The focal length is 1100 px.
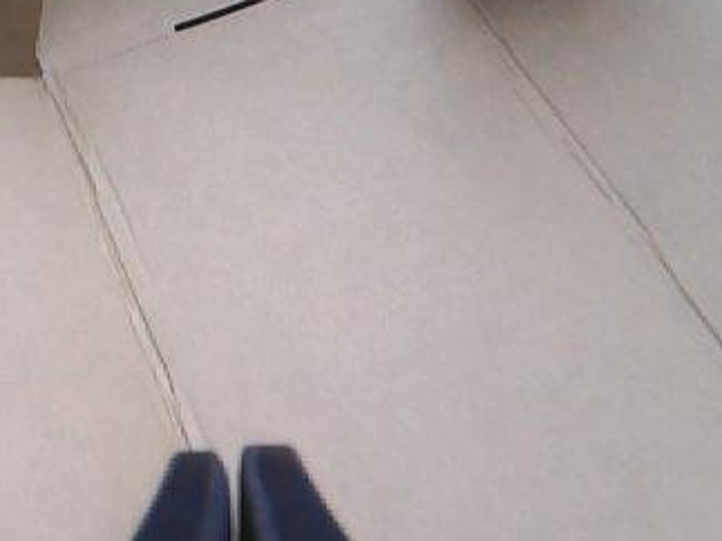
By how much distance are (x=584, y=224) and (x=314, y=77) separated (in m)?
0.111

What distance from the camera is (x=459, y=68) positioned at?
0.417 m

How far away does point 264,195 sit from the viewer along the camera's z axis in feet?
1.256

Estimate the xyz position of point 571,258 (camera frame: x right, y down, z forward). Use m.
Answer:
(0.068, -0.004, 0.378)

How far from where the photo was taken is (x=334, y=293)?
0.365 metres

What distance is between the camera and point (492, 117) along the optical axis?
1.332ft

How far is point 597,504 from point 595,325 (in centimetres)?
5.9

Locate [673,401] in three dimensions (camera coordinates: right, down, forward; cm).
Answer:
(9.4, 4.0, 35.5)

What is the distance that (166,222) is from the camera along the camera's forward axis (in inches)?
14.68

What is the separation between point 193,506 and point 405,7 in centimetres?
35.4

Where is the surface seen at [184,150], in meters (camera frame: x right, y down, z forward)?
(-0.063, -0.043, 0.390)

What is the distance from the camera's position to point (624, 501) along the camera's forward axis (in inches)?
13.27

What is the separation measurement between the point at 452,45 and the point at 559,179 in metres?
0.069

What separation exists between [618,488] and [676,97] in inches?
5.92

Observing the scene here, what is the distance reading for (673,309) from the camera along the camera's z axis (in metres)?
0.370

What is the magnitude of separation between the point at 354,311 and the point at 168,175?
0.272ft

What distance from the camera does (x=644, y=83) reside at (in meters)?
0.416

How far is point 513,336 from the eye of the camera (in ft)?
1.190
